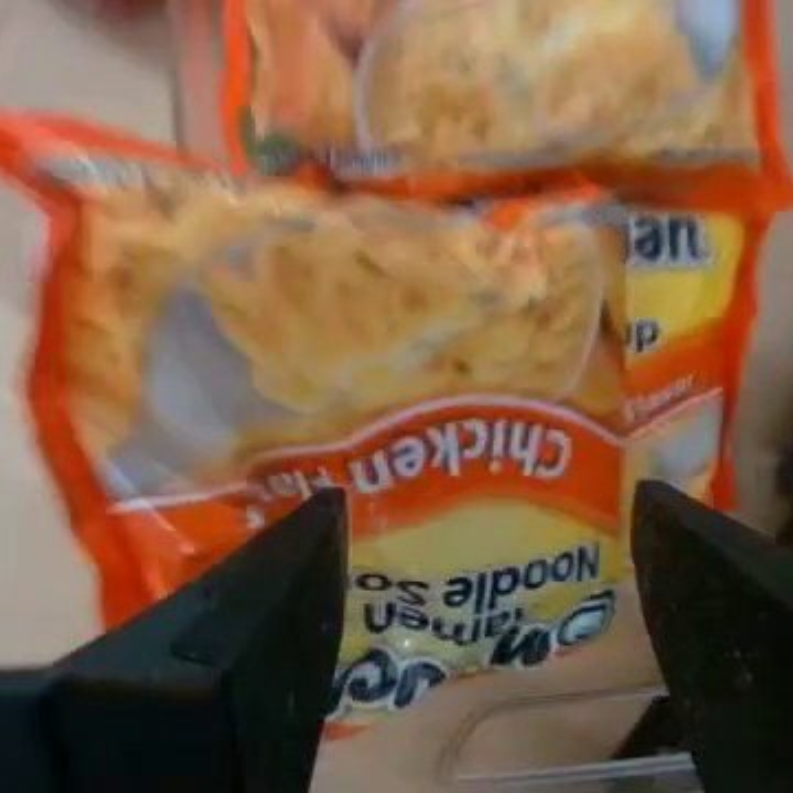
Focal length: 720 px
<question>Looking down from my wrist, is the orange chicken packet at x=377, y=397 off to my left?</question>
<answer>Yes</answer>
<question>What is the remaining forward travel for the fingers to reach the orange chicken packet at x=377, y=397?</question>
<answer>1.4 inches</answer>
